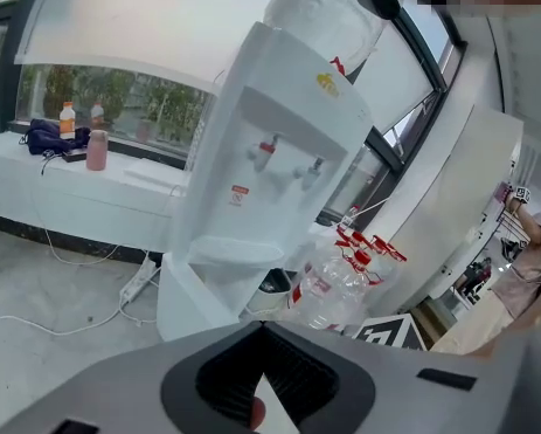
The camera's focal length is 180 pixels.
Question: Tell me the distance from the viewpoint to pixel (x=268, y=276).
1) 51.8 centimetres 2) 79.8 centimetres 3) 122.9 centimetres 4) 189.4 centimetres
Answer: 2

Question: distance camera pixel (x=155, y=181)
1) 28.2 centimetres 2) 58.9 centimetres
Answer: 2

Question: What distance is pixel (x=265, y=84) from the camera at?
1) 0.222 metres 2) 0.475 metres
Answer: 1

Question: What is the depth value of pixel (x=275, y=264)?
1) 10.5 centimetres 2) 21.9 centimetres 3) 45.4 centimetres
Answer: 3

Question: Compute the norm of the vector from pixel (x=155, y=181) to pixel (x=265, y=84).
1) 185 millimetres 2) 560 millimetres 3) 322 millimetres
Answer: 2

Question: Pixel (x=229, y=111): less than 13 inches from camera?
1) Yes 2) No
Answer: 1

